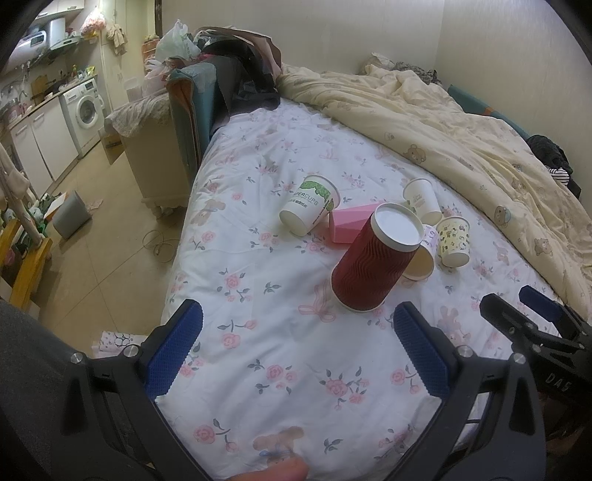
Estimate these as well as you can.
Looking at this photo, what's the depth of the green-and-white cup at pixel (x=311, y=209)?
Close to 32.7 cm.
Determine the distance from the red ribbed cup at pixel (x=374, y=261) to the spot at pixel (x=224, y=73).
Approximately 69.3 cm.
How far from the floral bed sheet at pixel (x=281, y=355) is the pink cup at pixel (x=351, y=221)?
About 20.4 cm, straight-line.
Which of the pink cup at pixel (x=351, y=221) or the spot at pixel (x=235, y=57) is the shorter distance from the camera?
That's the pink cup at pixel (x=351, y=221).
